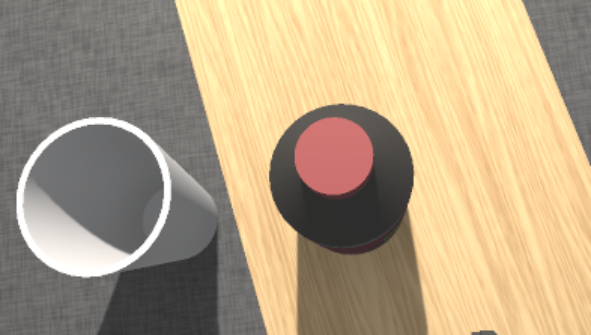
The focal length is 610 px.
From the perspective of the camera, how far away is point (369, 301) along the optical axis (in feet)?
1.14

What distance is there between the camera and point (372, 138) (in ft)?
0.82

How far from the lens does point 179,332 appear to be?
0.36 meters

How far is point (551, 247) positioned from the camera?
0.34 meters

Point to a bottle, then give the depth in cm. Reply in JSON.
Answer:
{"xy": [342, 173], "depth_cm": 22.7}

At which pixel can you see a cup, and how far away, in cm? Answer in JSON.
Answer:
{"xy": [110, 202], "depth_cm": 33.4}

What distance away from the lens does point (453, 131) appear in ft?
1.17

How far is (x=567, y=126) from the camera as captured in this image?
1.143 ft
